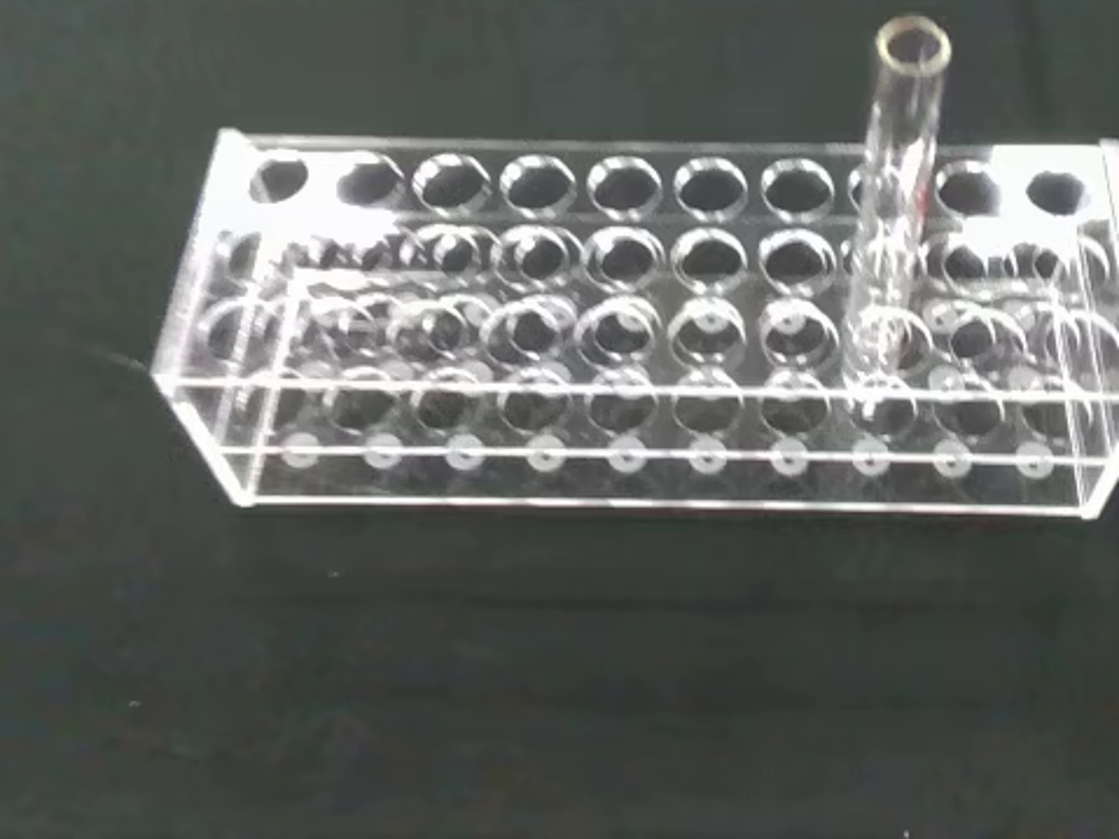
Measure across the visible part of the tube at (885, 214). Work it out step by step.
Physical size ≈ 1.7 cm
Endpoints: (857, 211), (924, 220)
Apparent size = √((924 - 857)² + (220 - 211)²) = 68 px
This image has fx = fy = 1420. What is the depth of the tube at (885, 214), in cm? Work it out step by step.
Depth = focal length × physical size / apparent size = 1420 × 1.7 / 68 = 35.5 cm
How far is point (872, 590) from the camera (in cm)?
39.6
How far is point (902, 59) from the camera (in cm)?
32.4
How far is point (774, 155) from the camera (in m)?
0.398
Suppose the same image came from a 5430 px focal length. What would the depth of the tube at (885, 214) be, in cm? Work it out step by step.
Depth = focal length × physical size / apparent size = 5430 × 1.7 / 68 = 135.8 cm
